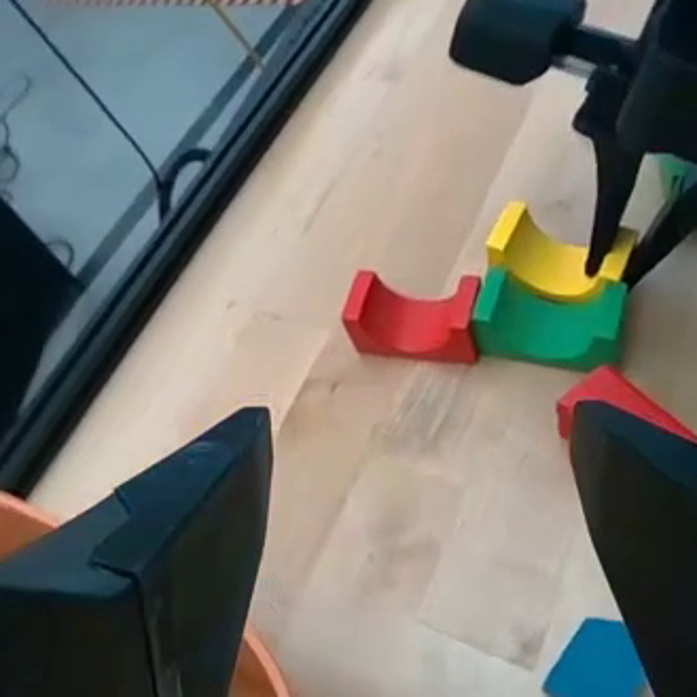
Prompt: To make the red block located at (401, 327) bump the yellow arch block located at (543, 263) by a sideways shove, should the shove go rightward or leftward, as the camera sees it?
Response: rightward

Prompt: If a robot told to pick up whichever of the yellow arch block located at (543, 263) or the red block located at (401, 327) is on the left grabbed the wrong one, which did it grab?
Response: the yellow arch block

